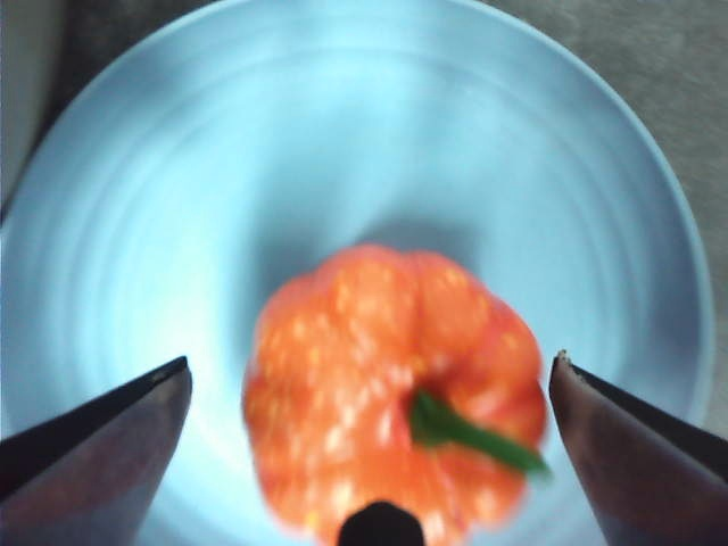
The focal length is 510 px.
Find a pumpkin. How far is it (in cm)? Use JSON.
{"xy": [391, 387], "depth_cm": 11.3}
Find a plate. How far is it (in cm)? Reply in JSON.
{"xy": [340, 137], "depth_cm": 16.5}
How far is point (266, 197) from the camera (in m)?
0.167
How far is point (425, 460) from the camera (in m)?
0.117
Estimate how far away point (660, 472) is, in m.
0.092
